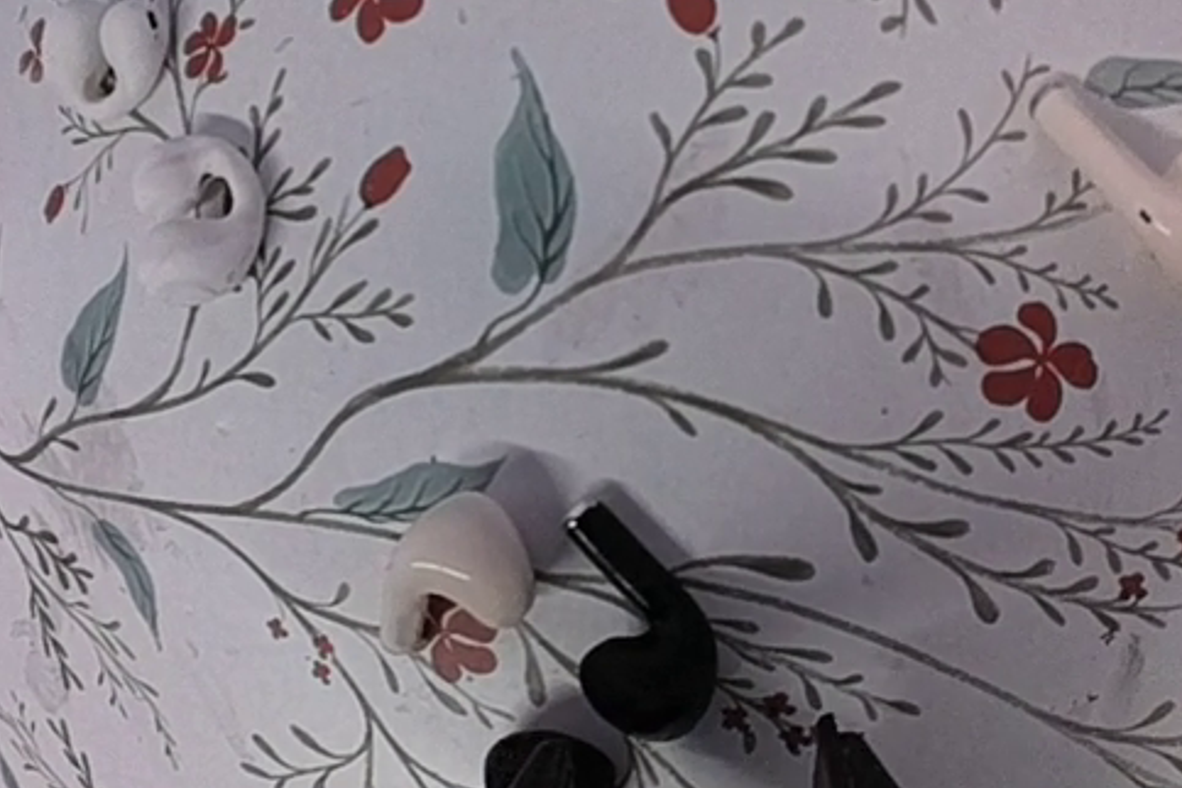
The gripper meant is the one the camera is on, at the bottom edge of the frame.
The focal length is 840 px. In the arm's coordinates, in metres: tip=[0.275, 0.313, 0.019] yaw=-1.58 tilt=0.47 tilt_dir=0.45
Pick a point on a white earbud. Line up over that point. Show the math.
White earbud: pixel (466, 556)
Going straight down, the gripper lands at: (718, 728)
Error right in the picture: about -0.028 m
Error up in the picture: about 0.027 m
Picture right, in the arm's axes = (cos(yaw), sin(yaw)) = (cos(-1.58), sin(-1.58)) = (-0.009, -1.000)
Picture up, in the arm's axes = (-sin(yaw), cos(yaw)) = (1.000, -0.009)
Move = error right * picture right + error up * picture up = -0.028 * (-0.009, -1.000) + 0.027 * (1.000, -0.009) = (0.027, 0.028) m
New position = tip + move = (0.275, 0.313) + (0.027, 0.028) = (0.302, 0.341) m
Distance to move = sqrt(0.027^2 + 0.028^2) = 0.039 m
Already lined up (within 0.02 m)? 0.039 >= 0.02, so no
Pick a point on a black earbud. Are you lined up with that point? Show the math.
Black earbud: pixel (649, 681)
Going straight down, the gripper lands at: (718, 728)
Error right in the picture: about -0.006 m
Error up in the picture: about 0.011 m
Picture right, in the arm's axes = (cos(yaw), sin(yaw)) = (cos(-1.58), sin(-1.58)) = (-0.009, -1.000)
Picture up, in the arm's axes = (-sin(yaw), cos(yaw)) = (1.000, -0.009)
Move = error right * picture right + error up * picture up = -0.006 * (-0.009, -1.000) + 0.011 * (1.000, -0.009) = (0.011, 0.006) m
New position = tip + move = (0.275, 0.313) + (0.011, 0.006) = (0.286, 0.319) m
Distance to move = sqrt(0.011^2 + 0.006^2) = 0.013 m
Lined up (within 0.02 m)? 0.013 < 0.02, so yes
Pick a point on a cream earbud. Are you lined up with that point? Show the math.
Cream earbud: pixel (199, 189)
Going straight down, the gripper lands at: (718, 728)
Error right in the picture: about -0.079 m
Error up in the picture: about 0.078 m
Picture right, in the arm's axes = (cos(yaw), sin(yaw)) = (cos(-1.58), sin(-1.58)) = (-0.009, -1.000)
Picture up, in the arm's axes = (-sin(yaw), cos(yaw)) = (1.000, -0.009)
Move = error right * picture right + error up * picture up = -0.079 * (-0.009, -1.000) + 0.078 * (1.000, -0.009) = (0.079, 0.078) m
New position = tip + move = (0.275, 0.313) + (0.079, 0.078) = (0.354, 0.391) m
Distance to move = sqrt(0.079^2 + 0.078^2) = 0.111 m
Lined up (within 0.02 m)? 0.111 >= 0.02, so no
